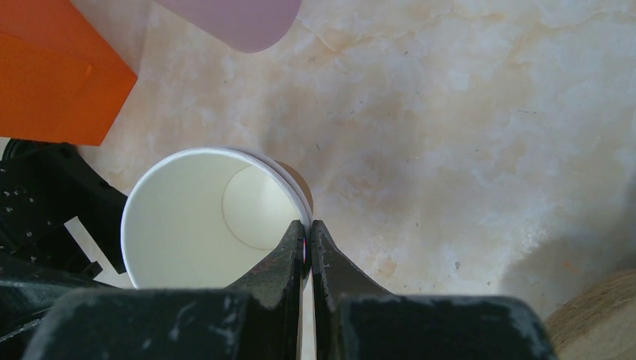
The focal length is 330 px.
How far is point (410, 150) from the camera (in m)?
0.273
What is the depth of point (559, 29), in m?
0.232
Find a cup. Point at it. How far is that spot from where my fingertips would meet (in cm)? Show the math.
Where the fingertips would meet: pixel (309, 227), depth ~ 14.9 cm
Cup: pixel (215, 202), depth ~ 19.6 cm
Ahead = object depth - fingertip depth = 19.6 - 14.9 = 4.7 cm
Right of the fingertips ~ -5.8 cm
Down from the fingertips ~ -0.8 cm
Straight-line distance = sqrt(ahead**2 + right**2 + down**2) = sqrt(4.7**2 + (-5.8)**2 + (-0.8)**2) = 7.5 cm
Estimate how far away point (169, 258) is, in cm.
16.6
